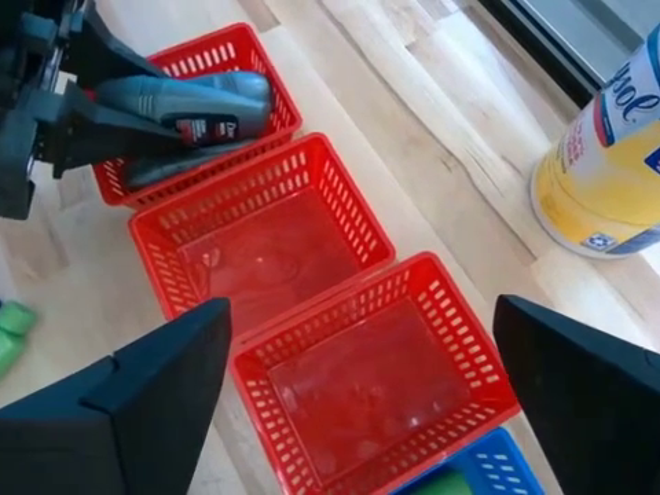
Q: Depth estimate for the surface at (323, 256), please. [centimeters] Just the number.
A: 36
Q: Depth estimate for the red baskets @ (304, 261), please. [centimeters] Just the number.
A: 35
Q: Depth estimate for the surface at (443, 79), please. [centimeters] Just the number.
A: 42
